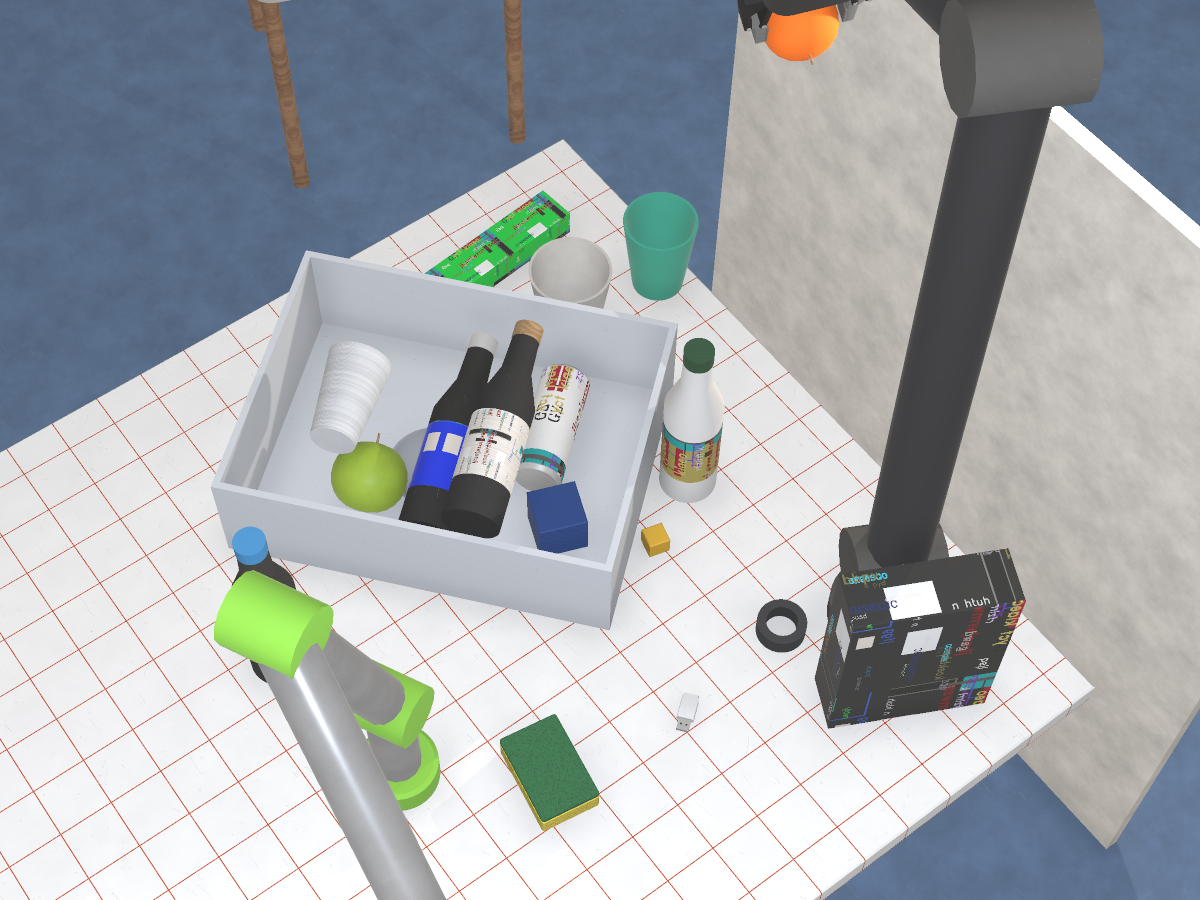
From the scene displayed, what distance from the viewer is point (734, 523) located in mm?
2034

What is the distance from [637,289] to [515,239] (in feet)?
0.481

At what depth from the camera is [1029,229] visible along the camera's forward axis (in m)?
2.111

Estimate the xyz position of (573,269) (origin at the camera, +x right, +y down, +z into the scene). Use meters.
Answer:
(-0.029, -0.197, 2.145)

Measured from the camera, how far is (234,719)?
1.909 metres

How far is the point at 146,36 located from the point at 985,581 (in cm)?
228.9

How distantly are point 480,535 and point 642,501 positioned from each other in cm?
18.9

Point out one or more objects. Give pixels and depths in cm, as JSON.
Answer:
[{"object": "block", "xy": [655, 539], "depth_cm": 199.7}, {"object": "cup", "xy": [348, 395], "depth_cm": 195.0}]

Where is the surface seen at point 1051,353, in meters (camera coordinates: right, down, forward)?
(0.505, -0.108, 2.200)

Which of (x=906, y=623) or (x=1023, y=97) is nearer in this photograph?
(x=1023, y=97)

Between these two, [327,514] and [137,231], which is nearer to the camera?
[327,514]

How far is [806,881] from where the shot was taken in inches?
71.94

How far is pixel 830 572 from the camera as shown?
200.4cm

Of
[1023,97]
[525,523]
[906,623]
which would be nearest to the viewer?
[1023,97]

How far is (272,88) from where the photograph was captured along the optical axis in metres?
3.470

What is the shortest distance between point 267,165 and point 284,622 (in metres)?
2.115

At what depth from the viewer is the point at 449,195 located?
3.344m

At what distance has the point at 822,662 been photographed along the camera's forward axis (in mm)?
1889
